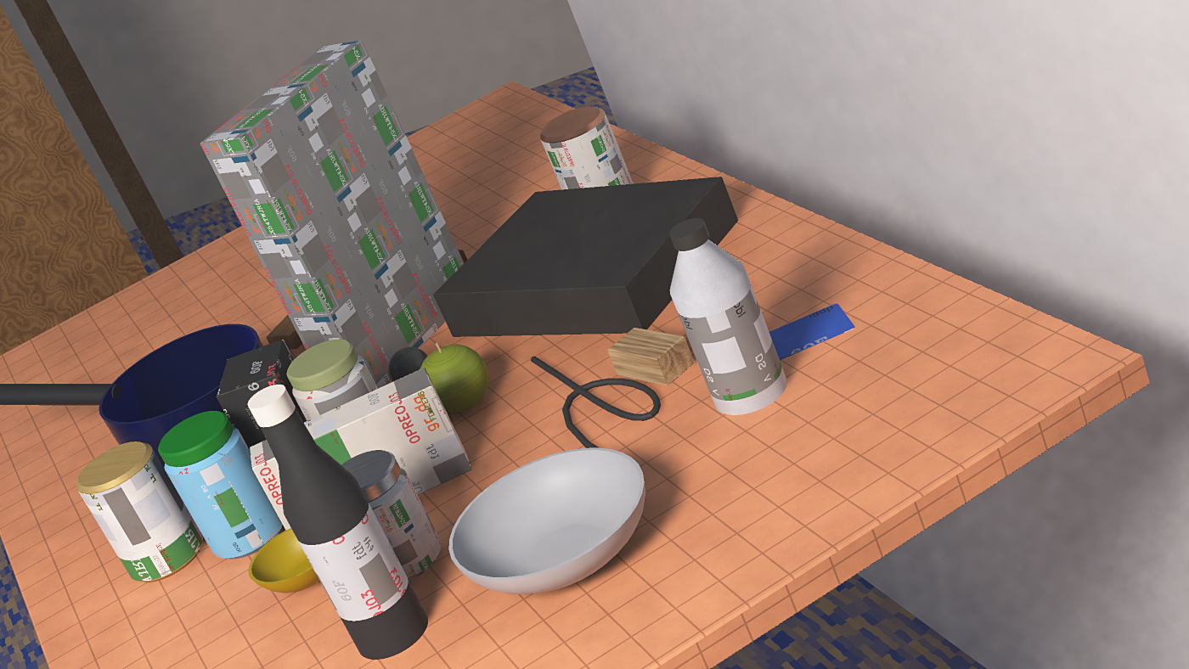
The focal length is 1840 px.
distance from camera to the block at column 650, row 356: 5.3 ft
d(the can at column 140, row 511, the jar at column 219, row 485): 0.3 ft
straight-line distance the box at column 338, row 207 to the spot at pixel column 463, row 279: 0.5 ft
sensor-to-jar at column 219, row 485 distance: 5.3 ft
